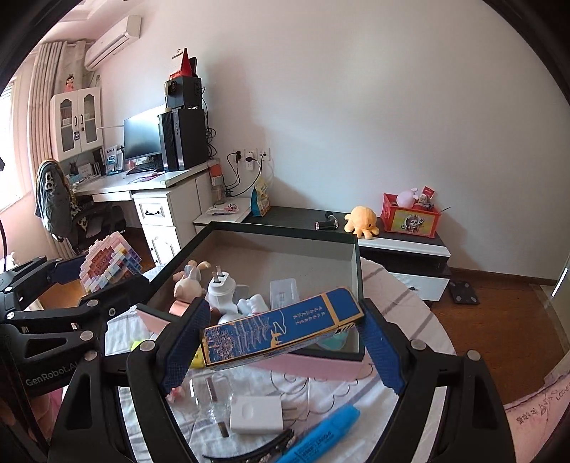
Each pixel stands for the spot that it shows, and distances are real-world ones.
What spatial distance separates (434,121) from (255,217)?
126.0cm

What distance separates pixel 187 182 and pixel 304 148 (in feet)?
2.316

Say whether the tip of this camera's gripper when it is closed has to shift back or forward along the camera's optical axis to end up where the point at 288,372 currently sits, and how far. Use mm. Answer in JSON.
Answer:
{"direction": "forward", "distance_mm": 81}

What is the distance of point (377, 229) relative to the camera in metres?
1.088

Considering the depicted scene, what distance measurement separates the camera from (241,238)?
41.4 cm

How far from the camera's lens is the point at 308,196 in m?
1.363

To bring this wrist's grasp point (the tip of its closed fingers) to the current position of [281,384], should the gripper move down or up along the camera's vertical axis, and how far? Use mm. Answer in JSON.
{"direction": "down", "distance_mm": 114}

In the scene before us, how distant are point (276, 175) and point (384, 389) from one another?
1312 mm

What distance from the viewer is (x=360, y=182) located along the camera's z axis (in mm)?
1229

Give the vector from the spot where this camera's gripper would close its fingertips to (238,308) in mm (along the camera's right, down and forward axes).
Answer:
(-52, 41, 122)

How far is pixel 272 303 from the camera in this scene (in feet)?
0.761

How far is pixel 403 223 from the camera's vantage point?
3.533ft

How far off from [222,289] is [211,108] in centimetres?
139.2

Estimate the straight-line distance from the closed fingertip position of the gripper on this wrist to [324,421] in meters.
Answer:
0.139

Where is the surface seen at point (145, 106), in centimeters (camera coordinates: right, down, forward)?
(-110.8, -112.5, 127.8)

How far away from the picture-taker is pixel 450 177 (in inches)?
40.66

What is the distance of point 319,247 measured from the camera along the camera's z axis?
1.267 feet

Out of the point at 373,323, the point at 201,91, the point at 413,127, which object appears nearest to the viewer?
the point at 373,323

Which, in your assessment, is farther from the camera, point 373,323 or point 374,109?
point 374,109

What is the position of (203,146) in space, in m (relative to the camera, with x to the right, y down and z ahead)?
(-0.489, -0.622, 1.237)

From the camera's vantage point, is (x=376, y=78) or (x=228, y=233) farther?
(x=376, y=78)

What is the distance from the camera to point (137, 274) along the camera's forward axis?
0.387 feet

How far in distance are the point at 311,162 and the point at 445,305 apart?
49.88 inches

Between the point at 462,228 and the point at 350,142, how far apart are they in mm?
995

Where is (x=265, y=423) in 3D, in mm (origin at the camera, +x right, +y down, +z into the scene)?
(-13, 162, 149)

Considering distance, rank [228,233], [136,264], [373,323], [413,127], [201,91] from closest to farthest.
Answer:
[373,323]
[136,264]
[228,233]
[413,127]
[201,91]

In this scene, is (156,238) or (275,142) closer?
(156,238)
